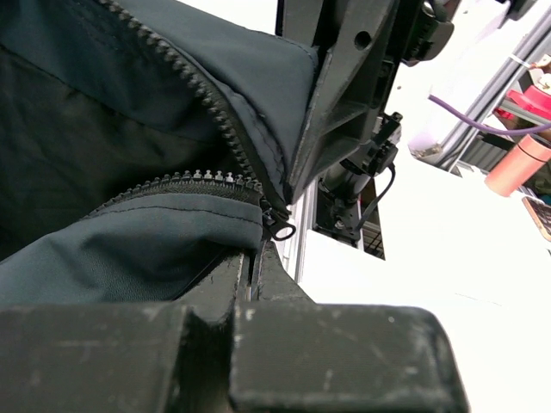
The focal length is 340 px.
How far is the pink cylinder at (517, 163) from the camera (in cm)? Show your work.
Real span ≈ 6.7 cm
Edges: (508, 154), (530, 176)
Span in the image = √((530 − 508)² + (176 − 154)²) = 31 px
Distance from the camera = focal length × real span / span in the image = 340 × 6.7 / 31 = 73.5 cm
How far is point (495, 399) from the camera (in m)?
0.372
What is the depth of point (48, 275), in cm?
11.4
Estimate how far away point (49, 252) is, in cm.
11.7
